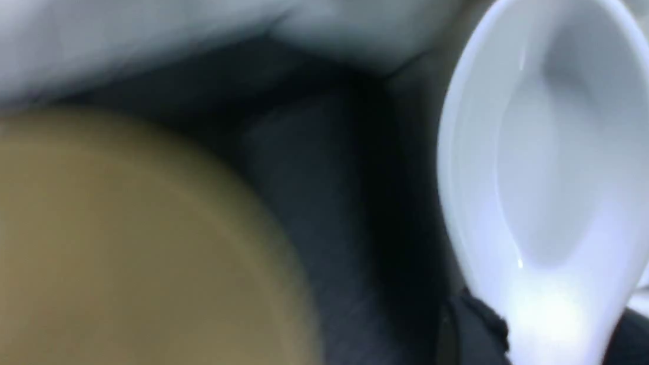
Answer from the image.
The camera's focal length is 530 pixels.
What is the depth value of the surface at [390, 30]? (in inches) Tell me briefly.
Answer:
The range from the camera to the surface at [390, 30] is 11.5 inches.
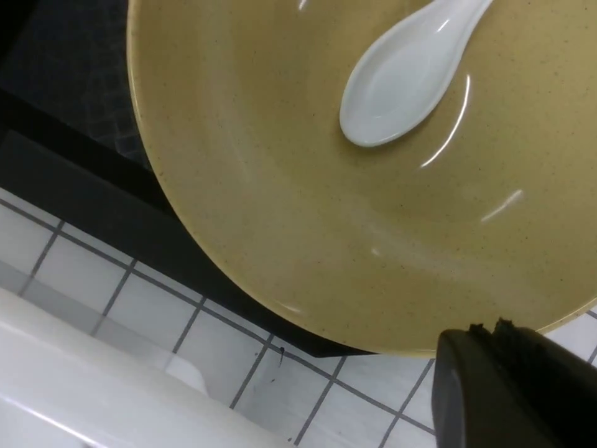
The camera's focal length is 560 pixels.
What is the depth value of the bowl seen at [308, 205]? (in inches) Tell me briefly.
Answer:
The range from the camera to the bowl seen at [308, 205] is 9.7 inches.
